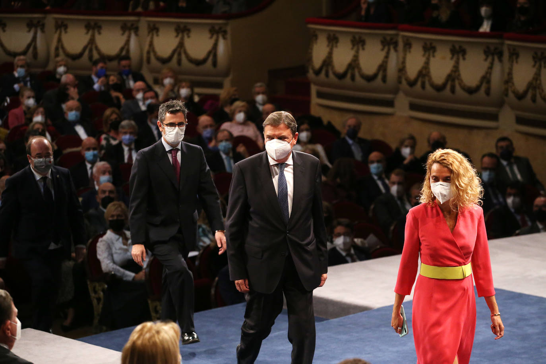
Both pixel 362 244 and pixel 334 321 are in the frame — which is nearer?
pixel 334 321

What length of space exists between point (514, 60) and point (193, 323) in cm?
972

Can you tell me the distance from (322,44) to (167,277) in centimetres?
1316

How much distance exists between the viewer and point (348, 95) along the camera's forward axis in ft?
68.6

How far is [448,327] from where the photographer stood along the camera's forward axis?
601 centimetres

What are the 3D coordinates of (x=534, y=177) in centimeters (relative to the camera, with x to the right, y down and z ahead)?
(254, -4, 1525)

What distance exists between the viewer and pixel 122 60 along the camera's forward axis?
22.2 metres

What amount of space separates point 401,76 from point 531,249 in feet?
25.4

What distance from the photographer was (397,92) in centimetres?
1991

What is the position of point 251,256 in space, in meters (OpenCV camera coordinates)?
(-0.09, 0.31, 6.59)

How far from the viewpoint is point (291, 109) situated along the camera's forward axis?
23040mm

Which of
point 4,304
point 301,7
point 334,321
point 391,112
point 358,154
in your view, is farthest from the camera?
point 301,7

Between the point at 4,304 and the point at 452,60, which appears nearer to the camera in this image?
the point at 4,304

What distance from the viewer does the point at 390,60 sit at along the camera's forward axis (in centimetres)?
1950

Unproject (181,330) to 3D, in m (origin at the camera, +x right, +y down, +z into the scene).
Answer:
(-0.48, 0.78, 8.24)

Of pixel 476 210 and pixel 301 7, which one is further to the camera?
pixel 301 7

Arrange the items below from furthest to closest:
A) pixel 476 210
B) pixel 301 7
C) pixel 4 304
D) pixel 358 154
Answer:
pixel 301 7 → pixel 358 154 → pixel 476 210 → pixel 4 304

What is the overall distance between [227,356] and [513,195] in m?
6.38

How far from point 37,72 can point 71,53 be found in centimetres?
104

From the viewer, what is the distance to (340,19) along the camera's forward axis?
71.9ft

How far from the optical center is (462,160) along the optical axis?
5976mm

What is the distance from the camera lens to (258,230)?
6.58m

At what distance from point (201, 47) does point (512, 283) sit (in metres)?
13.2
